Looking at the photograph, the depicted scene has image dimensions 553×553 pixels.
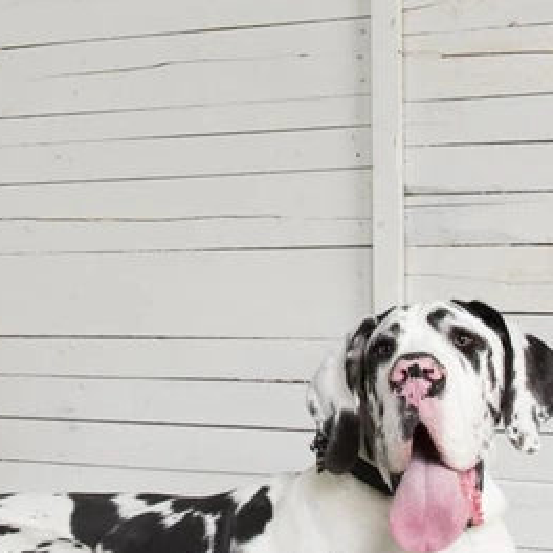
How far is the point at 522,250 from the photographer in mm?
3488

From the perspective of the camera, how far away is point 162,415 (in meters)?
3.91

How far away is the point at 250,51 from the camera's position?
3.81m

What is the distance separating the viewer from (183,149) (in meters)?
3.90

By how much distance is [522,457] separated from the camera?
348cm

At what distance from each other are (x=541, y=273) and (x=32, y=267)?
1442mm

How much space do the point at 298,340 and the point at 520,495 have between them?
0.68m

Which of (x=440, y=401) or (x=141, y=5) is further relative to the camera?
(x=141, y=5)

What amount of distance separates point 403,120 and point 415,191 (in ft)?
0.59

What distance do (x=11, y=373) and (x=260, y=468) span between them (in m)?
0.82

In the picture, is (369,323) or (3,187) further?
(3,187)

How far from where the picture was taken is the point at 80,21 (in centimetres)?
402

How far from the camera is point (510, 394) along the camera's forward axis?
2.25 meters

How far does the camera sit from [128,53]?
3.96 metres

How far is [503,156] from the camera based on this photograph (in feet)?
11.5

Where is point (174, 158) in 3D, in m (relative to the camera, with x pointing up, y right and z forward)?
(0.31, -0.27, 3.90)

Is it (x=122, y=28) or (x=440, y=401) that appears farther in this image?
(x=122, y=28)

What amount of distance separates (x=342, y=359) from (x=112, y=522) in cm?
55

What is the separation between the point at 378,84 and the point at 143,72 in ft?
2.28

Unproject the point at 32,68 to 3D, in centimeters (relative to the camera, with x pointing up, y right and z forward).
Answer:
(58, -68, 409)

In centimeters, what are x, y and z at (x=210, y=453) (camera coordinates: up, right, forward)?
(-46, -17, 384)
